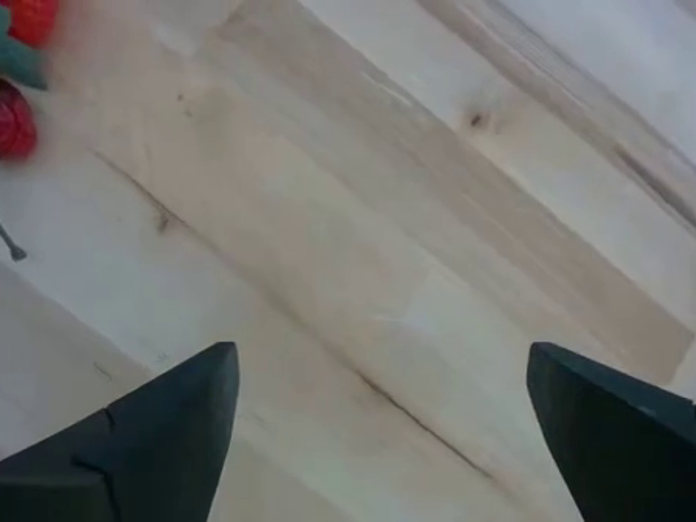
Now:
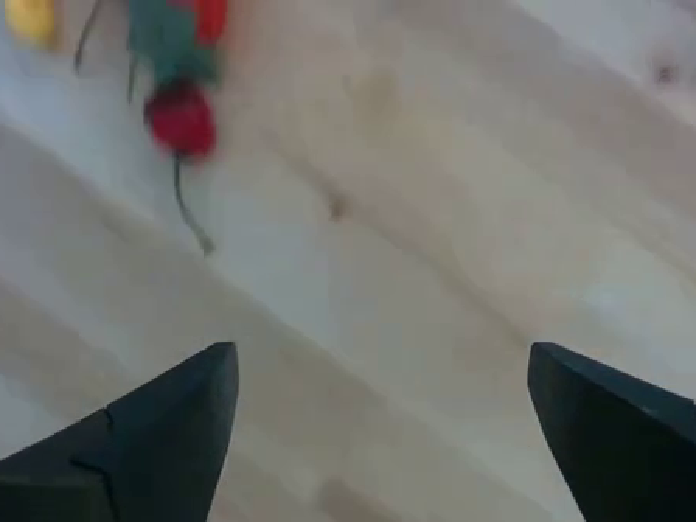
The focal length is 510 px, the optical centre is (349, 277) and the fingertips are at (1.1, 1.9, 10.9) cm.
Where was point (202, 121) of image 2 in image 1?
[19, 120]
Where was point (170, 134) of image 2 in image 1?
out of view
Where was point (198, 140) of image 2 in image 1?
[11, 139]
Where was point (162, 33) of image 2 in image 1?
out of view
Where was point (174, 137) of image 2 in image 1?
out of view
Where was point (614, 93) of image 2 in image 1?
[432, 134]
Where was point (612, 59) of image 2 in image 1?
[430, 102]
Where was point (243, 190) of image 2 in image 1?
[63, 199]
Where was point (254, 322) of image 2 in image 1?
[73, 341]
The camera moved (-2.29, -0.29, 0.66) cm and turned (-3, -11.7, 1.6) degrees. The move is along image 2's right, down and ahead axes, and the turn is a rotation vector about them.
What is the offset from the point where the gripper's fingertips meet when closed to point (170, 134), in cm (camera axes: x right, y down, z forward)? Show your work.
Match in image 1: out of view, so can't triangulate
Depth by eye ~ 15.6 cm
Right of the camera = (x - centre x) * depth / focal length = (170 - 349) * 15.6 / 510 = -5.5 cm
Down from the camera = (y - centre y) * depth / focal length = (134 - 277) * 15.6 / 510 = -4.4 cm
Offset = (right, down, depth) - fingertips = (-5.5, -4.4, 15.6) - (1.1, 1.9, 10.9) = (-6.6, -6.3, 4.7) cm
Between the fingers? no
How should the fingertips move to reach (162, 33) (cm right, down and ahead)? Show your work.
Match in image 1: out of view, so can't triangulate
Depth by eye ~ 15.5 cm
Right of the camera = (x - centre x) * depth / focal length = (162 - 349) * 15.5 / 510 = -5.7 cm
Down from the camera = (y - centre y) * depth / focal length = (33 - 277) * 15.5 / 510 = -7.4 cm
Offset = (right, down, depth) - fingertips = (-5.7, -7.4, 15.5) - (1.1, 1.9, 10.9) = (-6.8, -9.3, 4.6) cm
Between the fingers? no
